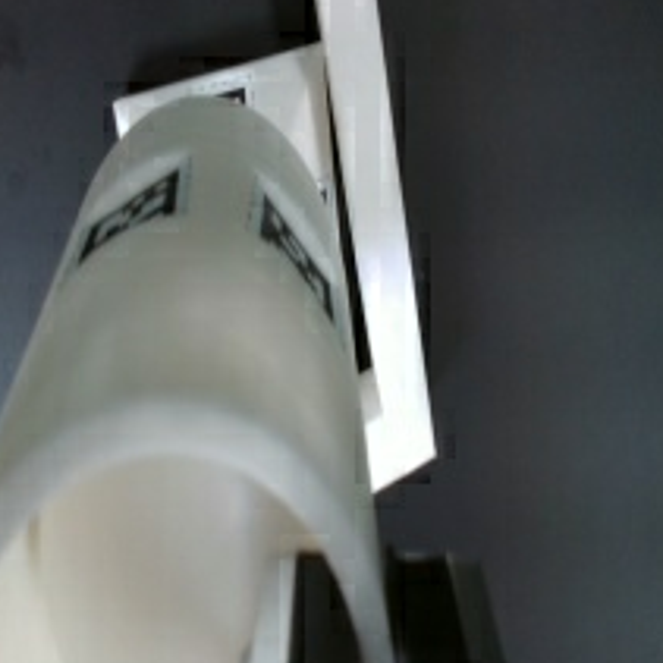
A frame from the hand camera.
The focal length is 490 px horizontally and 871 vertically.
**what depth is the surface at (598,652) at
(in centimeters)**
29.2 cm

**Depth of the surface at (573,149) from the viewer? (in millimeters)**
232 mm

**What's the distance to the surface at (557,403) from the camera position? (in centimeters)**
25.7 cm

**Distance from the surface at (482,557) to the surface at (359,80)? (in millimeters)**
167 mm

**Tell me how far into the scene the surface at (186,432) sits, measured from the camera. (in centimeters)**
6.3 cm

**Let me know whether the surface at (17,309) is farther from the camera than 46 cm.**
no

